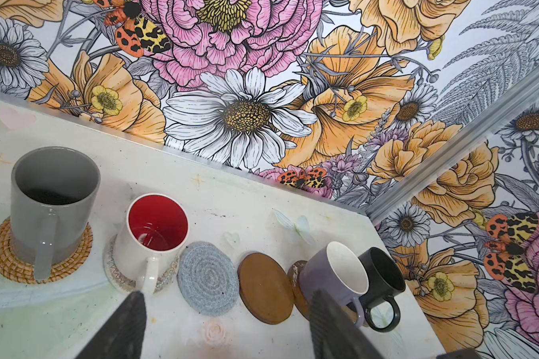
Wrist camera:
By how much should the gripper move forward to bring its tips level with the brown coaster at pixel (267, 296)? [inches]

9.3 inches.

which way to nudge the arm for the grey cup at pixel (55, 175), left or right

Left.

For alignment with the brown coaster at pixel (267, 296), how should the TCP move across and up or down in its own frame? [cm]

6.6 centimetres right, then 30.9 centimetres down.

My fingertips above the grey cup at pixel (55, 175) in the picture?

No.

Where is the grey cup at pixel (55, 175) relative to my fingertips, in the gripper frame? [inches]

8.2 inches left, then 3.1 inches down, then 8.7 inches forward.

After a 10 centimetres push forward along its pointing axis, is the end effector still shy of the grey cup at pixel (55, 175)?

Yes.

